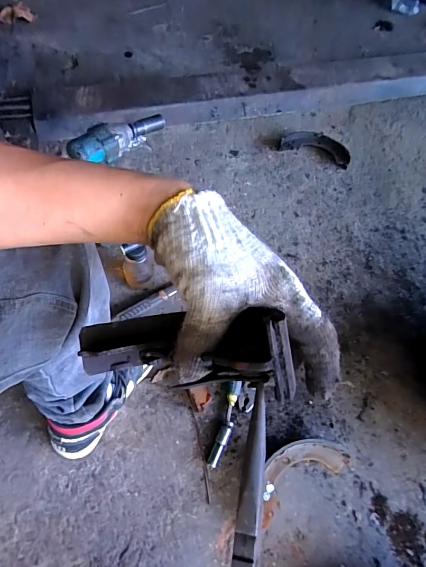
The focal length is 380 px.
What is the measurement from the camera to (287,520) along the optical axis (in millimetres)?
618

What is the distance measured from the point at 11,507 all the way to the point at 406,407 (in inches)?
28.09

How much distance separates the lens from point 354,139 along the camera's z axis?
1.152 m

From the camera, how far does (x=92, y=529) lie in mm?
600

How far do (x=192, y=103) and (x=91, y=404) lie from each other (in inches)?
37.40

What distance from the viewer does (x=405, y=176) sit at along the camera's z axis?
1.059 meters

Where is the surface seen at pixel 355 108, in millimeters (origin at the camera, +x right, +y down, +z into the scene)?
(461, -565, 1225)

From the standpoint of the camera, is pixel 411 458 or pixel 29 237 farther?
pixel 411 458

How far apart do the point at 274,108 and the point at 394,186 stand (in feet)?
1.465

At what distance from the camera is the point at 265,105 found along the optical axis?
1190mm

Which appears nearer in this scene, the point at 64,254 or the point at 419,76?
the point at 64,254

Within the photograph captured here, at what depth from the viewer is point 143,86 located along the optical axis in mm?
1155

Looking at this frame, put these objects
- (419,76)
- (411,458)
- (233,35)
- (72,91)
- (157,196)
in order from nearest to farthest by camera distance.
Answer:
(157,196)
(411,458)
(72,91)
(419,76)
(233,35)

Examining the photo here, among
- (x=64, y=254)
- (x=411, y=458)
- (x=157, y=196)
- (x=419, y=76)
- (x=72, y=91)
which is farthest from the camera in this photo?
(x=419, y=76)

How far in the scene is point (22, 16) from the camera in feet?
4.838

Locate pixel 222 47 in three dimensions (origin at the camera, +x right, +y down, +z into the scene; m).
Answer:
(0.035, -0.887, 1.423)

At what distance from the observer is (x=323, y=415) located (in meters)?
0.705

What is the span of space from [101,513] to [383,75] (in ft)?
4.734

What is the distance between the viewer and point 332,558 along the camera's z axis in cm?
59.5

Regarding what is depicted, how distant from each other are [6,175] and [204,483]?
58.5 centimetres

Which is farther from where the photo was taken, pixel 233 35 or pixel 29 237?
pixel 233 35

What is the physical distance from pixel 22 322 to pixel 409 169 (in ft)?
3.608

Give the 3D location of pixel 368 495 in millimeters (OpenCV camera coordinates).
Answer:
(262, 358, 641)
